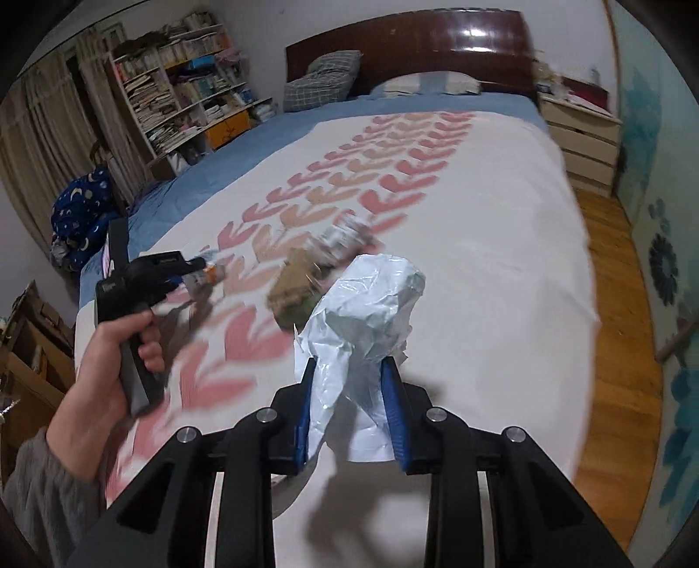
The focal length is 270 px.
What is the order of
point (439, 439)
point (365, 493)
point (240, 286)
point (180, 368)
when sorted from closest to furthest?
point (439, 439), point (365, 493), point (180, 368), point (240, 286)

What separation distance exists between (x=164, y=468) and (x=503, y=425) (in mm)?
184

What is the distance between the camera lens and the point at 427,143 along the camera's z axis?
0.541 meters

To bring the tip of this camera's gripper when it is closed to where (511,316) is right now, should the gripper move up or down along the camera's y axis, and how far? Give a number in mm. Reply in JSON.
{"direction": "up", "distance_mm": 22}

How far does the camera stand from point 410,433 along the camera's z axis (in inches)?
2.80

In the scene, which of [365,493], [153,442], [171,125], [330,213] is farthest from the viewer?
[171,125]

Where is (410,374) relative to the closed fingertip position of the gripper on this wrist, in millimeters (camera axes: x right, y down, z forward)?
(42, 18, 57)

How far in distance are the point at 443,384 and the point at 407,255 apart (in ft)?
0.509

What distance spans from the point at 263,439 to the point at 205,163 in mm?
1578

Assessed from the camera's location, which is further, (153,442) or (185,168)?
(185,168)

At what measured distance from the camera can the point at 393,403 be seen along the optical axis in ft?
0.286

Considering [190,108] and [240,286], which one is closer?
[240,286]

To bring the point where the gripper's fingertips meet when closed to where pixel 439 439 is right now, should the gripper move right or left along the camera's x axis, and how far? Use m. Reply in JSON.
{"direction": "right", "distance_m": 0.025}

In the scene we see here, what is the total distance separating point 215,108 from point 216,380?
2.560 meters

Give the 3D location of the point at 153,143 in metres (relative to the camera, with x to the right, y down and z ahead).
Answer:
(-1.505, -1.201, 1.386)

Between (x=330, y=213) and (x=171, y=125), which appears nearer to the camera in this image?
(x=330, y=213)

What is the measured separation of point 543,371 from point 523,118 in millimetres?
966

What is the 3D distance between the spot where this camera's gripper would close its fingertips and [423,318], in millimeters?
109

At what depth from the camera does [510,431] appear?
65 mm

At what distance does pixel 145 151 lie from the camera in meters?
1.430

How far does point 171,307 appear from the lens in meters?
0.354

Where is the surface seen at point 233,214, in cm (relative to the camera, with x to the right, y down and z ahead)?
(-25.4, -18.6, 52.7)

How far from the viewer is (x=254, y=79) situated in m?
1.805

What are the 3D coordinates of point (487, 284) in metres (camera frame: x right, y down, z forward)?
(0.125, -0.014, 0.223)

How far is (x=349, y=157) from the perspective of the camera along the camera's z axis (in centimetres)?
58.1

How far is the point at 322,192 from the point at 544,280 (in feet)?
1.311

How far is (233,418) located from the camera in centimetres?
18.1
